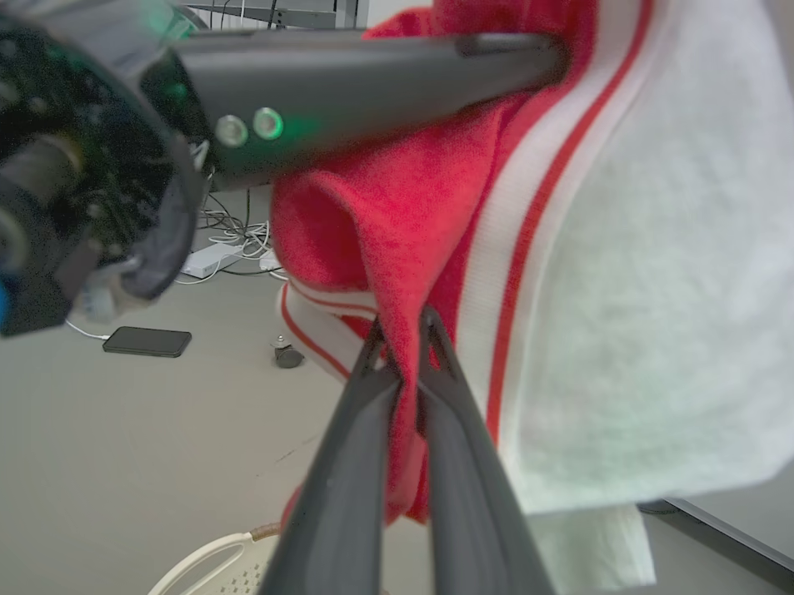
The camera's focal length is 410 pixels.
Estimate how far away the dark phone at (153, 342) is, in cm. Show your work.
Actual size ≈ 17.5 cm
Endpoints: (109, 338), (187, 345)
Size in the image = √((187 - 109)² + (345 - 338)²) = 78 px
Depth = focal length · actual size / size in the image = 410 · 17.5 / 78 = 92.0 cm
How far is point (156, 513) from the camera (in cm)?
57.6
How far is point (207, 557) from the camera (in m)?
0.387
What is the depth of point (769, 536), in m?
0.573
